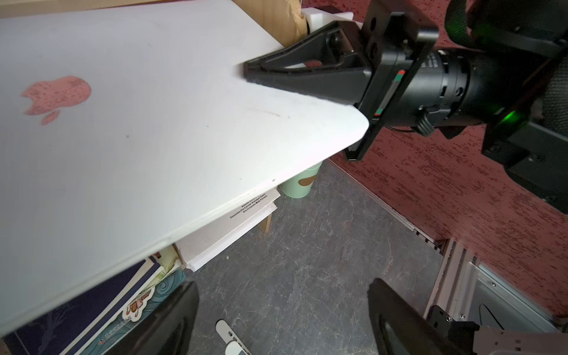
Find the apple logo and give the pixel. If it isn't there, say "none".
(55, 98)
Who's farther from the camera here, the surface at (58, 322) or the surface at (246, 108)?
the surface at (58, 322)
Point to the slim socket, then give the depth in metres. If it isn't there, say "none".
none
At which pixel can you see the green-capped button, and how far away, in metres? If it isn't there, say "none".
none
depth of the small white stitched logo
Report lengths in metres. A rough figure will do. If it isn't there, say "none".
none
